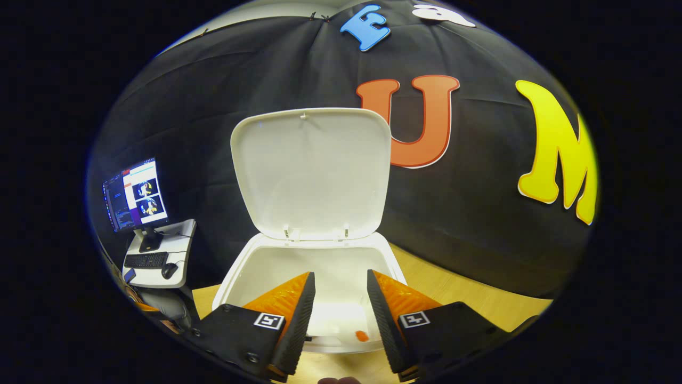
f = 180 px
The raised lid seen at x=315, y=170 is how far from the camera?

Approx. 20.5 cm.

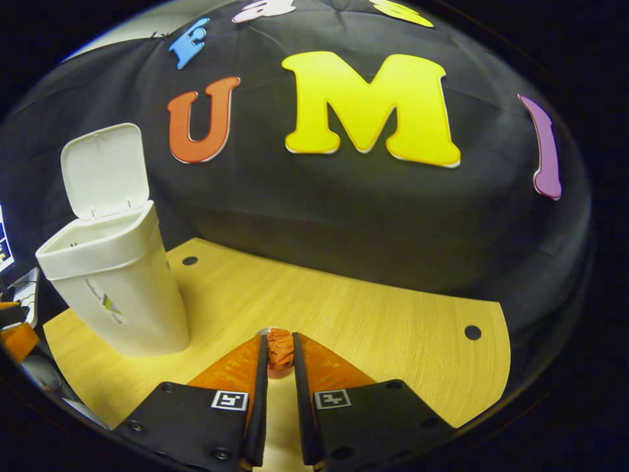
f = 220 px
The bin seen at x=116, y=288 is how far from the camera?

Approx. 17.0 cm.

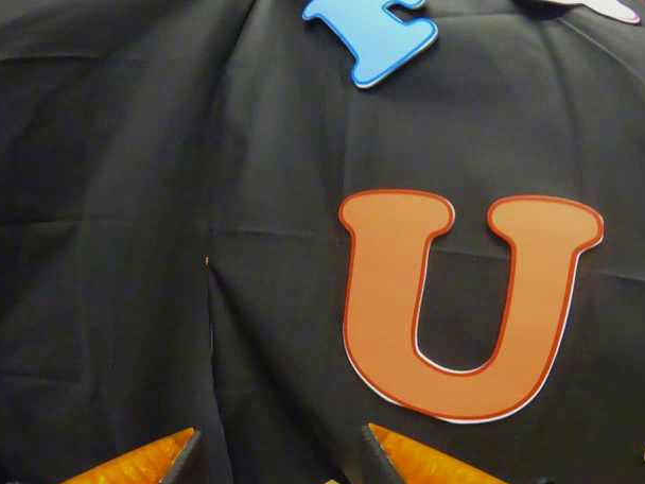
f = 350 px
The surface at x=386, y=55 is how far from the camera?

Approx. 40.3 cm.

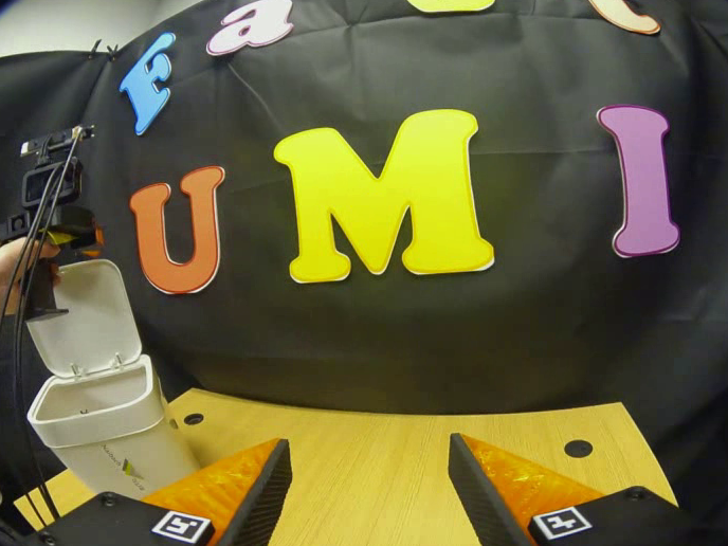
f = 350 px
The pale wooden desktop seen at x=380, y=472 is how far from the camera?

Approx. 48.7 cm.

